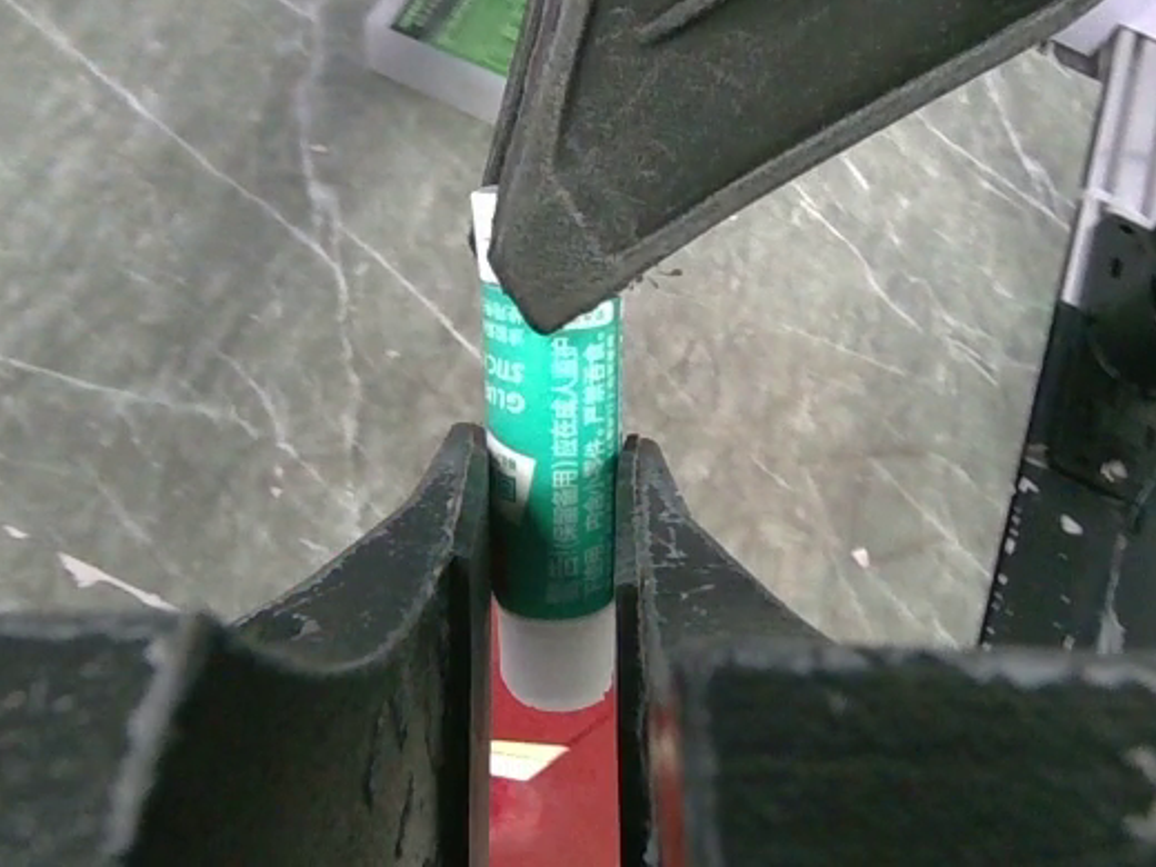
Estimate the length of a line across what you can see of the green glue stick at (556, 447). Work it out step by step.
Real size ~ 1.7 cm
Edge pixels: (490, 452), (619, 444)
Size in the image = sqrt((619 - 490)**2 + (452 - 444)**2) = 129 px
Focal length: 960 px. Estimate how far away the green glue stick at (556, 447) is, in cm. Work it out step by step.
Depth = focal length * real size / size in the image = 960 * 1.7 / 129 = 12.7 cm
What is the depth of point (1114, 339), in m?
0.578
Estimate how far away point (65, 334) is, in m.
0.491
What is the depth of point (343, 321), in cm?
52.2
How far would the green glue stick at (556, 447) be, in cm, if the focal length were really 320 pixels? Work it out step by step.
Depth = focal length * real size / size in the image = 320 * 1.7 / 129 = 4.2 cm
